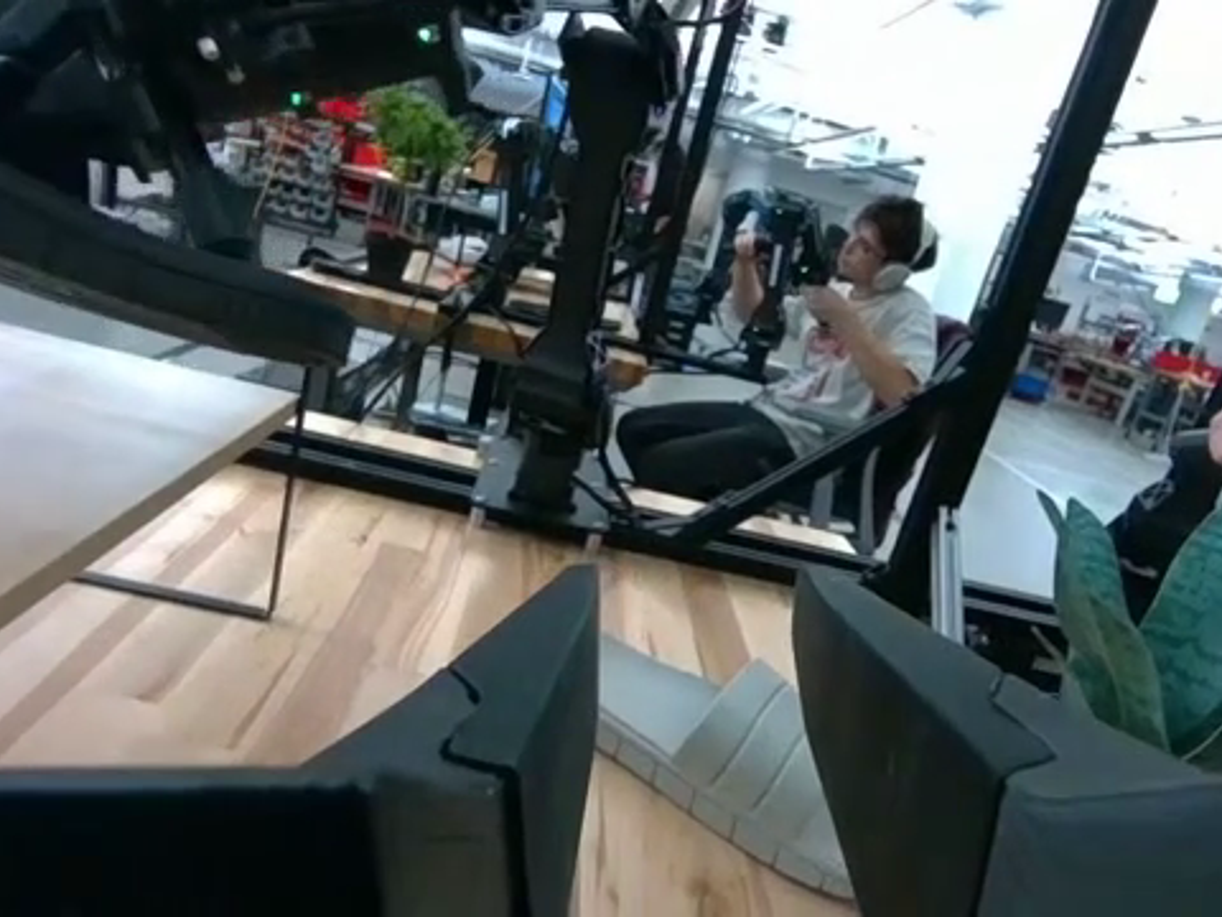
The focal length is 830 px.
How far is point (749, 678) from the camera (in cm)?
47.4
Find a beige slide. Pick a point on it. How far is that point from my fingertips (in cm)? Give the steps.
Where the fingertips would meet: at (713, 611), depth: about 11.0 cm
Beige slide: at (701, 737), depth: about 44.3 cm
Ahead = object depth - fingertip depth = 44.3 - 11.0 = 33.3 cm
Right of the fingertips: about 2.4 cm
Down from the fingertips: about 12.6 cm
Straight-line distance = sqrt(ahead^2 + right^2 + down^2) = sqrt(33.3^2 + 2.4^2 + 12.6^2) = 35.7 cm
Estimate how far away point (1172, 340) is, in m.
4.033
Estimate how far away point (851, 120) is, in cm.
402.8
